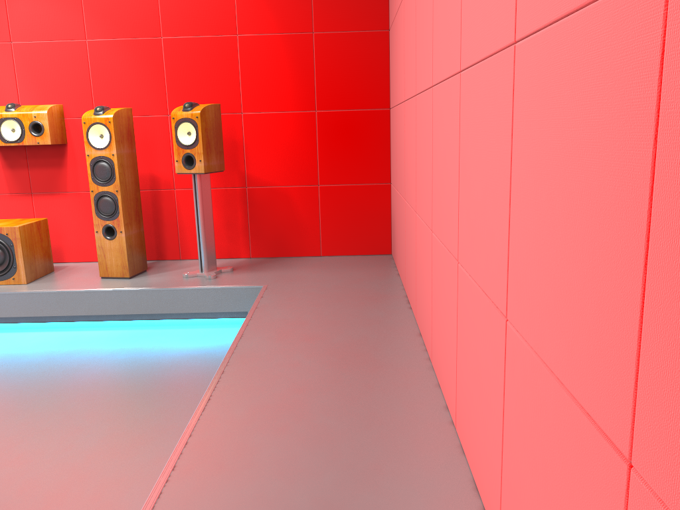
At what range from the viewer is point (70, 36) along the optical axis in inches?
153

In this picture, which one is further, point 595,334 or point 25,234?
point 25,234

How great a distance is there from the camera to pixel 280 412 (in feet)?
6.09

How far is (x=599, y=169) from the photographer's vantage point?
689 millimetres

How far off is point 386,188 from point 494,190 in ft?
9.50

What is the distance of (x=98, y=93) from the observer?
3.95m

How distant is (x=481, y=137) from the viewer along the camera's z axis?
50.7 inches

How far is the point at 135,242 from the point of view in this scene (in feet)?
12.2

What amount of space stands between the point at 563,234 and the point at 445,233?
99 cm

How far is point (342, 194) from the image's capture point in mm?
4077

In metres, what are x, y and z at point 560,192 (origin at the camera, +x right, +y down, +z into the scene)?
(0.31, -0.09, 0.82)

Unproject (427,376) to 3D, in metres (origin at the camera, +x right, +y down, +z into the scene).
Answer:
(0.31, 0.43, 2.09)

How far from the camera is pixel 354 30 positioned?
12.6 feet

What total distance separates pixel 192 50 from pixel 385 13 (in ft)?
4.24

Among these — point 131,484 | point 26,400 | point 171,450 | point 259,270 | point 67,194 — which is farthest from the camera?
point 67,194

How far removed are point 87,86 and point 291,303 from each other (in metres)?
2.20

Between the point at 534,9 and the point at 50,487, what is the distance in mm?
1966

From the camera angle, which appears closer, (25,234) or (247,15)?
(25,234)

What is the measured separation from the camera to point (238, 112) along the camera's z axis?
3970mm

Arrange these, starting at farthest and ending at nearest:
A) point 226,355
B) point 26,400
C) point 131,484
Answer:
point 26,400 > point 226,355 > point 131,484

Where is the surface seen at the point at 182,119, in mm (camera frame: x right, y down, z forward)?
(-925, -793, 3455)

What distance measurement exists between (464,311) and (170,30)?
318 cm

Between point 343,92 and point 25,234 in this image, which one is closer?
point 25,234
